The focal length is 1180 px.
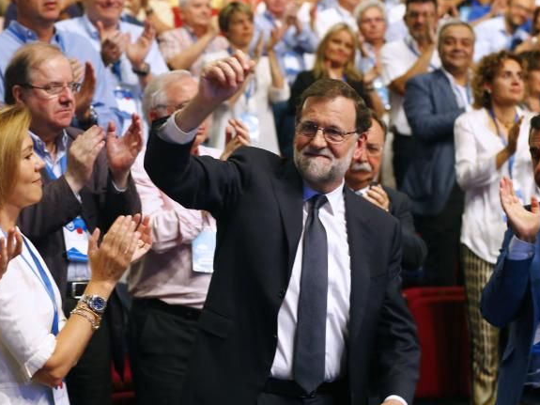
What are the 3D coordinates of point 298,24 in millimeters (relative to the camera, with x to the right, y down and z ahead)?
(196, -1237, 8194)

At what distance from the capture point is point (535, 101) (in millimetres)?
6498

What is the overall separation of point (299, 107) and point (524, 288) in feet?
3.54

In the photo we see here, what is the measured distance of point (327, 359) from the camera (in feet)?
10.7

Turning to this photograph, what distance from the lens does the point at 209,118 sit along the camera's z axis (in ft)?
19.6

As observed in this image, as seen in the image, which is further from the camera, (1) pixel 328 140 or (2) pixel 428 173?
(2) pixel 428 173

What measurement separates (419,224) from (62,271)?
2844mm

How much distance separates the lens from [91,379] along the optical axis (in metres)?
4.02

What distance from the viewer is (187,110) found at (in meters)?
2.90

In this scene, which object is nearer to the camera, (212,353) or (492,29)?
(212,353)

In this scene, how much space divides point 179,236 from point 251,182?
3.35 ft

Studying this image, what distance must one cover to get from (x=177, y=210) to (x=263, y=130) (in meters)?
2.61

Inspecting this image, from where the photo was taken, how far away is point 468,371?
5.94 metres

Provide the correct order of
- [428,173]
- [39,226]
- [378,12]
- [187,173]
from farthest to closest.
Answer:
[378,12] → [428,173] → [39,226] → [187,173]

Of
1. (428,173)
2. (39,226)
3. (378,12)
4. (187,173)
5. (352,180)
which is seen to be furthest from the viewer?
(378,12)

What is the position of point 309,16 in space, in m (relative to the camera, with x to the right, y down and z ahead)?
(0.30, -1.41, 8.90)

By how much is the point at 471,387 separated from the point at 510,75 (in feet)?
5.07

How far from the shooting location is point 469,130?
581 cm

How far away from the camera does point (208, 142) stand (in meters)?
6.66

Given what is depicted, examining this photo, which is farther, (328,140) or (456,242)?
(456,242)

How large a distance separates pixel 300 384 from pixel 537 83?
12.1ft

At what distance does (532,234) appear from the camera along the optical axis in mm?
3825

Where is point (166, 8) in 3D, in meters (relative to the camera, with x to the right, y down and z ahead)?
(-0.73, -1.37, 8.30)
